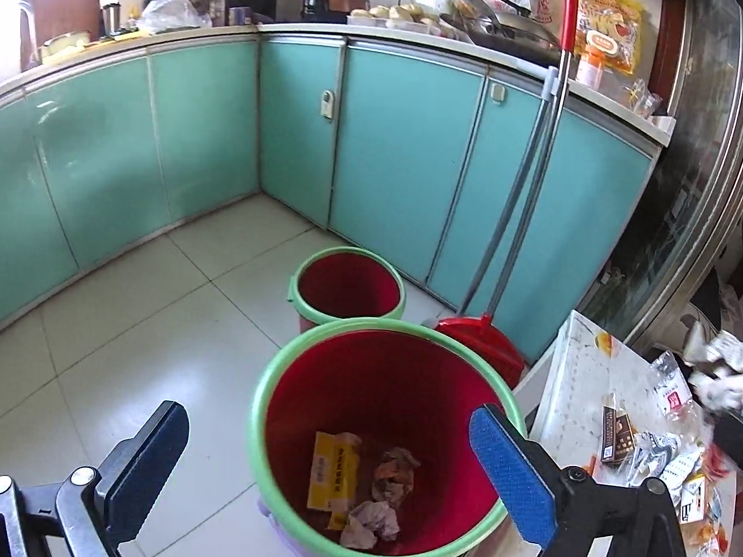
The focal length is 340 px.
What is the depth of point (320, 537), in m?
0.197
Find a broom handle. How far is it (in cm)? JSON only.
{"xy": [555, 107], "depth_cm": 40.9}
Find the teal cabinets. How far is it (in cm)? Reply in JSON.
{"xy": [404, 161], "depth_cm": 85.8}
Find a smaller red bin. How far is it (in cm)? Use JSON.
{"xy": [349, 287], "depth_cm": 84.9}
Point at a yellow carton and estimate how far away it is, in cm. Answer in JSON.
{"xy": [333, 469], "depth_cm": 42.0}
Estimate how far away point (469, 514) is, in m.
0.260
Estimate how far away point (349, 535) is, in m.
0.339
